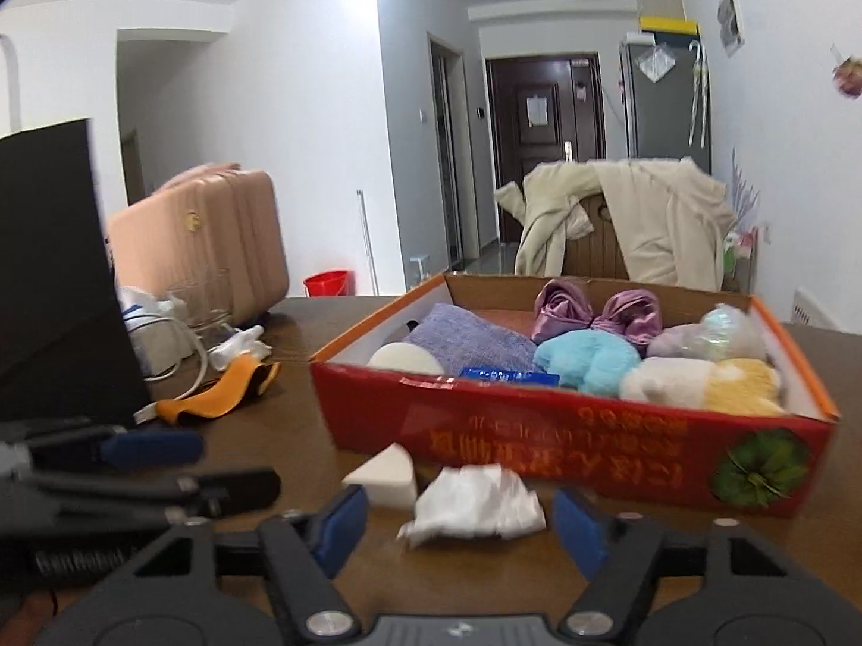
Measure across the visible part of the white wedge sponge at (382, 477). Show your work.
True size ≈ 3.9 cm
Endpoints: (369, 459), (407, 512)
Apparent size = √((407 - 369)² + (512 - 459)²) = 65 px
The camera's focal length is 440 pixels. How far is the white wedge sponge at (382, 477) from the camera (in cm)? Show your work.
Distance = focal length × true size / apparent size = 440 × 3.9 / 65 = 26.4 cm
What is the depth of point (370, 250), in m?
2.79
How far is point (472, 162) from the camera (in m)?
3.76
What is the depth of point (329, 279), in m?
2.84
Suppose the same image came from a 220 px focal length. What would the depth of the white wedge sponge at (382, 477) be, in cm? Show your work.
Distance = focal length × true size / apparent size = 220 × 3.9 / 65 = 13.2 cm
